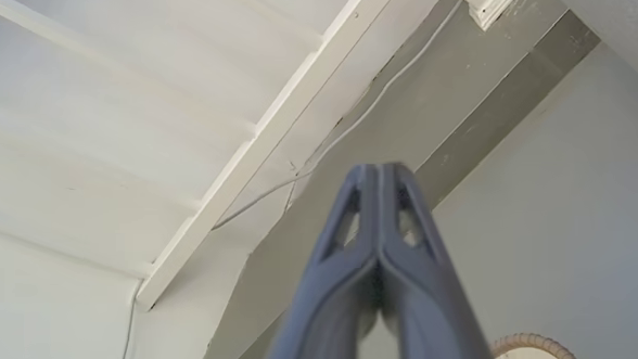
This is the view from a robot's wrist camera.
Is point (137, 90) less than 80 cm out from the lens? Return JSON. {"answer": false}
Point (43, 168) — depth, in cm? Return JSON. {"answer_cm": 103.5}
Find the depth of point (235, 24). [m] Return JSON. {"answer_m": 1.032}
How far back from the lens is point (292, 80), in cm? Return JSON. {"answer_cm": 85.3}
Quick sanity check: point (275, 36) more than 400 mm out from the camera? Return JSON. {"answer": true}
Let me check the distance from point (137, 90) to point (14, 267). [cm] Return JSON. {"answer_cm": 39.2}
